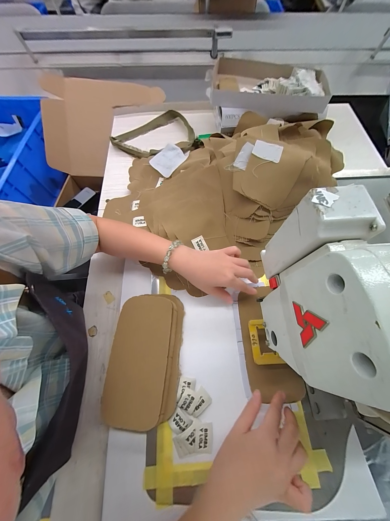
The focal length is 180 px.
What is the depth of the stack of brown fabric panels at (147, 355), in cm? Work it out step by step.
Edges: (152, 294), (134, 431)
Actual size ≈ 23.8 cm
Size in the image = √((152 - 134)² + (431 - 294)²) = 138 px
Distance = focal length × actual size / size in the image = 180 × 23.8 / 138 = 31.0 cm
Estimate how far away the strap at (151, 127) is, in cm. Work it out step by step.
Edges: (118, 149), (186, 119)
Actual size ≈ 22.6 cm
Size in the image = √((186 - 118)² + (149 - 119)²) = 74 px
Distance = focal length × actual size / size in the image = 180 × 22.6 / 74 = 55.0 cm
